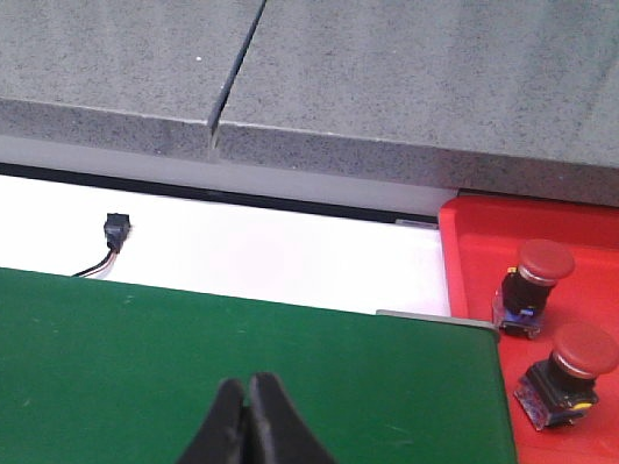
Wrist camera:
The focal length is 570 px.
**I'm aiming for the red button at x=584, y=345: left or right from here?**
right

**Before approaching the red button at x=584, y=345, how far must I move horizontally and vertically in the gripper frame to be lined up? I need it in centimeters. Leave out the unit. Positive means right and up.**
20.4, -9.9

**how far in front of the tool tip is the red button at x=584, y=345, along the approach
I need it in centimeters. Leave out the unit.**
21.7

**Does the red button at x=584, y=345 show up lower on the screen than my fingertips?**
no

